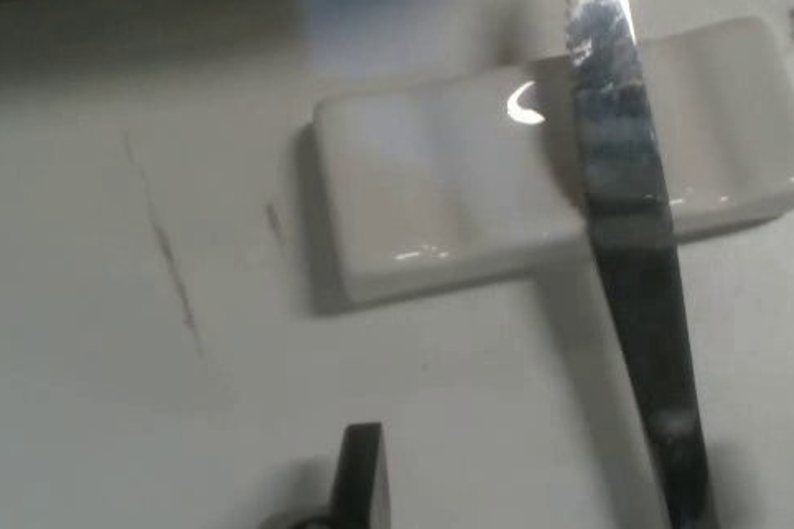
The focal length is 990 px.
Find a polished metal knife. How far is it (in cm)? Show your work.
Location: (625, 190)
Endpoints: (591, 244), (673, 231)
Size in the image = sqrt((673 - 591)^2 + (244 - 231)^2) = 83 px
Actual size: about 1.6 cm
Depth = focal length * actual size / size in the image = 990 * 1.6 / 83 = 19.1 cm
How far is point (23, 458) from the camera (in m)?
0.206
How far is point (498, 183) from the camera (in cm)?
20.4
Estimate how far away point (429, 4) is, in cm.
23.2
